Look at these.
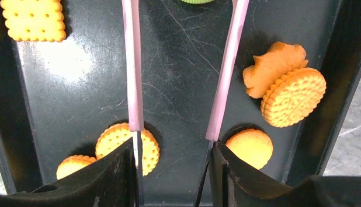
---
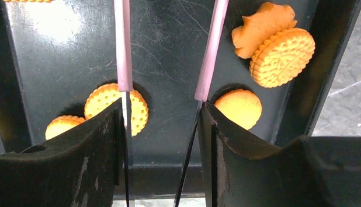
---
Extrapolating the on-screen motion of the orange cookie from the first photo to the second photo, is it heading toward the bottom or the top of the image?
the top
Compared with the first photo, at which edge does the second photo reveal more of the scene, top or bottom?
bottom
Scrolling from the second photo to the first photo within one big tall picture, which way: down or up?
up
